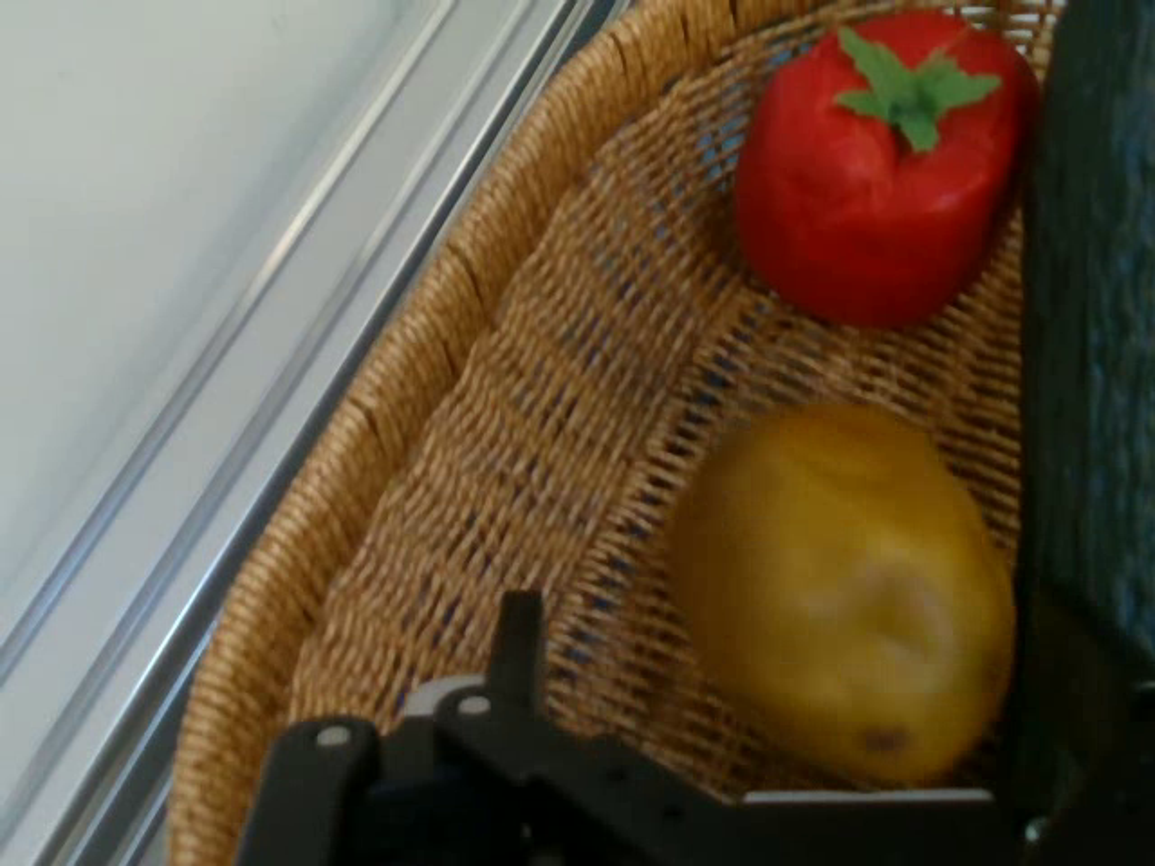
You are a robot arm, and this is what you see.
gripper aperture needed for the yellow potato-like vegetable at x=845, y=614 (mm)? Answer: 80 mm
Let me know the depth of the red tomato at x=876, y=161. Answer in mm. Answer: That's 258 mm.
